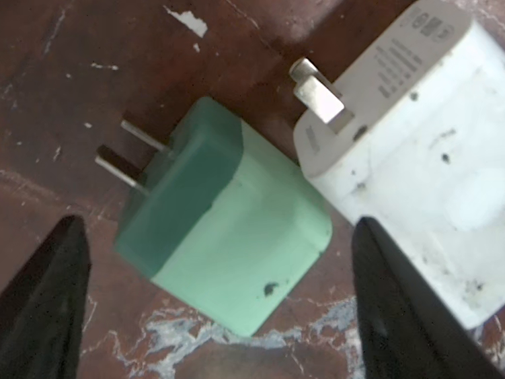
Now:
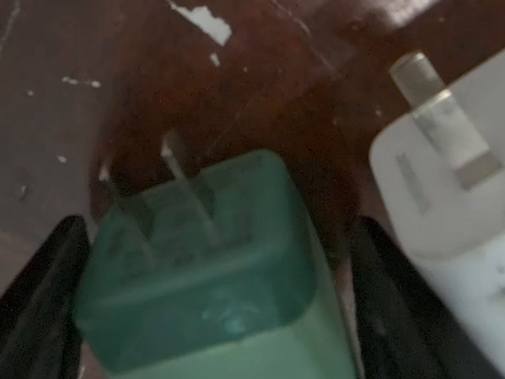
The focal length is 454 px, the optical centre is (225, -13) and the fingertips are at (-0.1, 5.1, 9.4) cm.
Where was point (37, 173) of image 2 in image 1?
[69, 137]
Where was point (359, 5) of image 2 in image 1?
[289, 7]
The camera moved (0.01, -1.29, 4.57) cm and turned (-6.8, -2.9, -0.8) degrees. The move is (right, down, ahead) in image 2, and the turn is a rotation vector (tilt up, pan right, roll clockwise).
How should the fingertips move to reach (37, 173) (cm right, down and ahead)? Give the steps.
Same point in image 1: (69, 137)
Lens distortion: small
With the camera's turn undone = (69, 137) rotated by (6.8, 2.9, 0.8) degrees = (97, 75)
Disparity in y = 75 - 173 = -98 px
Pixels from centre = 75 - (-13) = 88 px
Depth = (focal length · move down - pixels from centre · move ahead) / disparity = (454 · (-1.29) - 88 · 4.57) / (-98) = (-585.66 - 402.16) / (-98) = -987.82 / (-98) = 10.1 cm
Right of the camera ≈ -4.2 cm
Down from the camera ≈ 3.9 cm
Offset = (right, down, depth) - fingertips = (-4.2, 3.9, 10.1) - (-0.1, 5.1, 9.4) = (-4.1, -1.2, 0.7) cm
Is that point where the fingertips would close? maybe
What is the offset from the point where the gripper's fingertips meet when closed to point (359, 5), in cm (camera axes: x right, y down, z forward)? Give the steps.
Same point in image 1: (289, 7)
Lens distortion: small
With the camera's turn undone = (289, 7) rotated by (6.8, 2.9, 0.8) degrees = (313, -46)
Disparity in y = -46 - 5 = -51 px
Pixels from centre = -46 - (-13) = -33 px
Depth = (focal length · move down - pixels from centre · move ahead) / disparity = (454 · (-1.29) - (-33) · 4.57) / (-51) = (-585.66 - (-150.81)) / (-51) = -434.85 / (-51) = 8.5 cm
Right of the camera = (x - centre x) · depth / focal length = (359 - 225) · 8.5 / 454 = 2.5 cm
Down from the camera = (y - centre y) · depth / focal length = (5 - (-13)) · 8.5 / 454 = 0.3 cm
Offset = (right, down, depth) - fingertips = (2.5, 0.3, 8.5) - (-0.1, 5.1, 9.4) = (2.6, -4.8, -0.9) cm
Is that point where the fingertips would close? no
